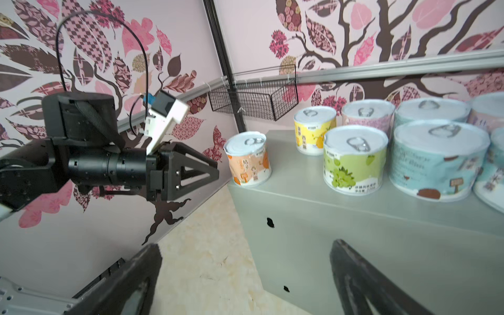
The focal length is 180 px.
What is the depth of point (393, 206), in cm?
20.9
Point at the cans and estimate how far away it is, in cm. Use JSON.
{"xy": [436, 161], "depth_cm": 18.2}
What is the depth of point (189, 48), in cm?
73.3
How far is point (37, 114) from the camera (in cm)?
48.5
